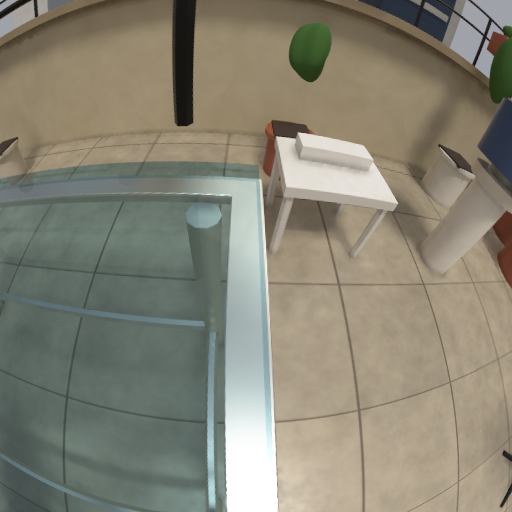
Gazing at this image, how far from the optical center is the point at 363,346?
3.154ft

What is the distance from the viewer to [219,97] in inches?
62.70

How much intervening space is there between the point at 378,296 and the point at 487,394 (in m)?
1.030

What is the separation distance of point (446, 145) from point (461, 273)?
1.465m

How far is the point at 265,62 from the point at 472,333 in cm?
230.4

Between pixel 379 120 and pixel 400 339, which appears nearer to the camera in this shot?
pixel 400 339

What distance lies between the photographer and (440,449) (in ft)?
2.138

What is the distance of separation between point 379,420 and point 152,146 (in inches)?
88.09

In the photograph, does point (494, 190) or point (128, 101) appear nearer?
point (494, 190)

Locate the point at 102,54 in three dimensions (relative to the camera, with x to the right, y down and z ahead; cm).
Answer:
(-116.6, -153.1, 112.2)

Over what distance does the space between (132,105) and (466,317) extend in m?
2.895

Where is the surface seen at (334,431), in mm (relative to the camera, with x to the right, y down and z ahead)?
(305, 683, 739)

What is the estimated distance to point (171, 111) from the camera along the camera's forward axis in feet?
5.418

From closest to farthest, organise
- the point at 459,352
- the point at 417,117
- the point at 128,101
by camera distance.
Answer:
the point at 459,352, the point at 128,101, the point at 417,117

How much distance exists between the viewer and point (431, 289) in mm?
1190

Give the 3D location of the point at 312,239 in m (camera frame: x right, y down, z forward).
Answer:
(0.304, -0.089, 1.283)

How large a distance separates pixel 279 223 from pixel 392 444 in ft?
3.614

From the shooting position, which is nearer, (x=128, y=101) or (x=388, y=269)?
(x=388, y=269)

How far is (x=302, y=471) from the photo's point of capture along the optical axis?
2.092ft

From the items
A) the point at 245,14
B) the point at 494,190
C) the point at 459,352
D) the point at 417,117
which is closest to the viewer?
the point at 494,190

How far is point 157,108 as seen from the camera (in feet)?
5.285

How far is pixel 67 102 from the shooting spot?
1365 millimetres

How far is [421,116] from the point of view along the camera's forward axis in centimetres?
160.3
